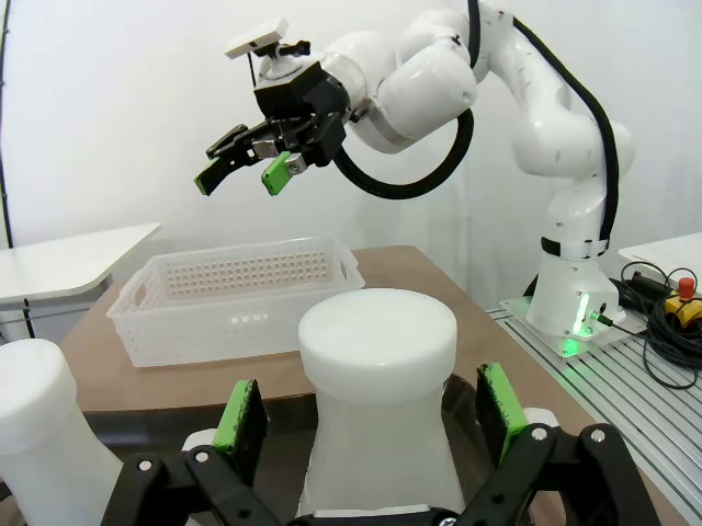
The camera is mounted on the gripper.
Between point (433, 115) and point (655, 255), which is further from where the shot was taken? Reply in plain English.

Point (655, 255).

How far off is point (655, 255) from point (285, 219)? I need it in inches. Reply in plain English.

47.1 inches or so.

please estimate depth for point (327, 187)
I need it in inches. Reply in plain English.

Around 53.8 inches.

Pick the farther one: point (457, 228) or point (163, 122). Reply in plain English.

The more distant is point (457, 228).

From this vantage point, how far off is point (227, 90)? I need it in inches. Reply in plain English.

That's 46.6 inches.

